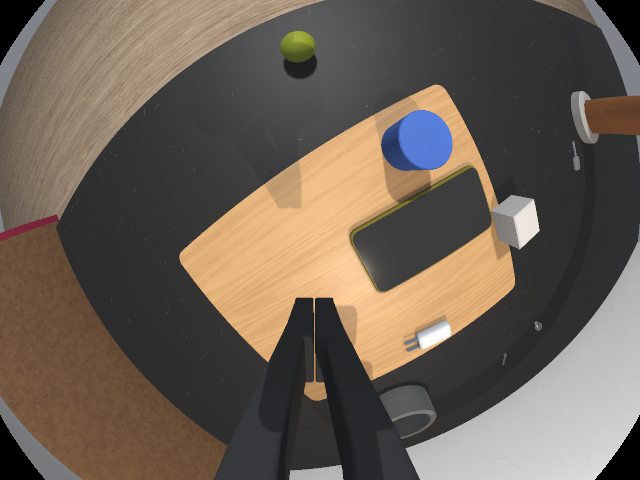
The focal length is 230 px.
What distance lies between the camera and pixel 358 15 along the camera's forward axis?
0.14 meters

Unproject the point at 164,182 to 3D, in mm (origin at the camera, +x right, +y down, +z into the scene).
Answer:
(-160, -59, 191)

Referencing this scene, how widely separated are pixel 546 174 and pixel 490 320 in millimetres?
214

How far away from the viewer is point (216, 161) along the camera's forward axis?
0.613 feet

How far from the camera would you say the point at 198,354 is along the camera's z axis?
0.822ft

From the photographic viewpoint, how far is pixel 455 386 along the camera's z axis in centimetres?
27.5

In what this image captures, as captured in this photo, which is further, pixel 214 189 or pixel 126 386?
pixel 126 386

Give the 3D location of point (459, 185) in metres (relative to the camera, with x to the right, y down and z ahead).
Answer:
(0.132, -0.052, 0.183)

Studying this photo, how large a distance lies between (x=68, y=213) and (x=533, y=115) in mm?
676

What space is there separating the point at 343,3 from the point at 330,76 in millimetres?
100

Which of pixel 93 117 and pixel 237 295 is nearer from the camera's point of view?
pixel 237 295

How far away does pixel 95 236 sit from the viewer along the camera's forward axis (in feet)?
0.68

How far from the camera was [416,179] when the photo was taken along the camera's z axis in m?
0.19

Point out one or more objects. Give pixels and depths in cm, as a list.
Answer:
- cube (516, 220): 16.0 cm
- ball (298, 46): 13.5 cm
- phone (422, 229): 19.5 cm
- charger (430, 336): 21.9 cm
- cylinder (417, 142): 13.8 cm

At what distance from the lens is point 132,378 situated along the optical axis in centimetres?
25.1

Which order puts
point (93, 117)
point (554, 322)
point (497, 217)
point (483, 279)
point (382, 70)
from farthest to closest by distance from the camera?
point (93, 117)
point (554, 322)
point (483, 279)
point (497, 217)
point (382, 70)

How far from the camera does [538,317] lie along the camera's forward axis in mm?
244

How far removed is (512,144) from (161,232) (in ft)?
1.33
